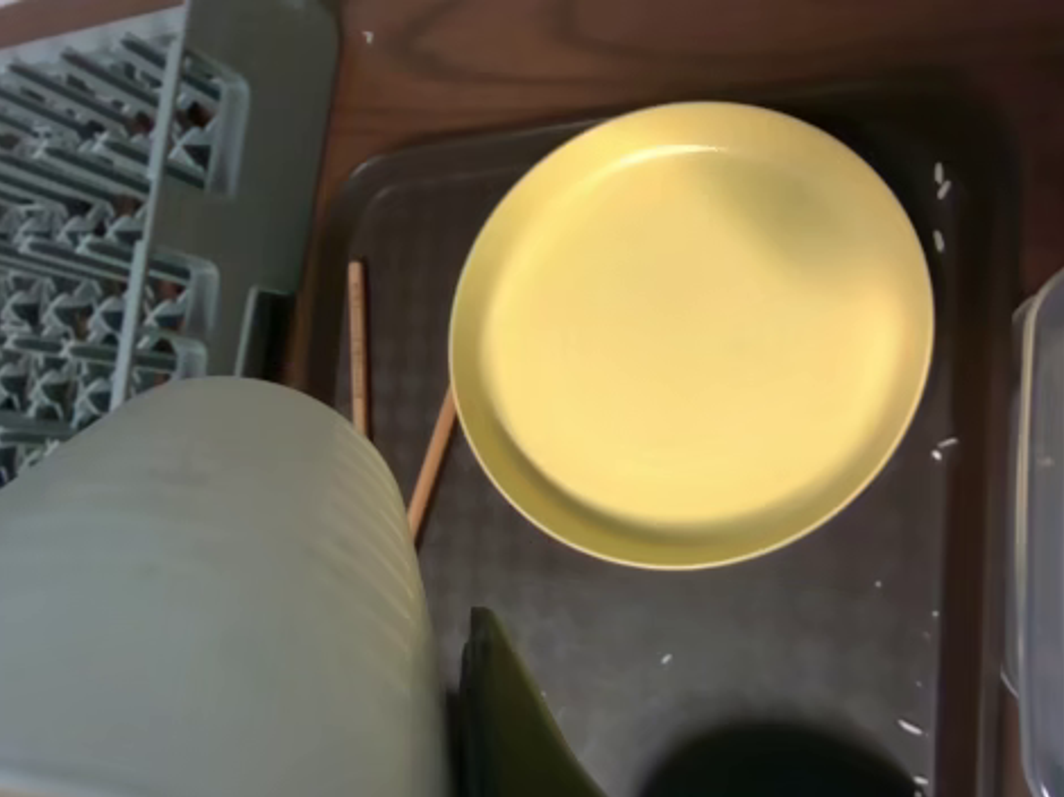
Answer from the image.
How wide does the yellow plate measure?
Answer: 18.4 centimetres.
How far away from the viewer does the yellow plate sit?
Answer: 29.8 centimetres.
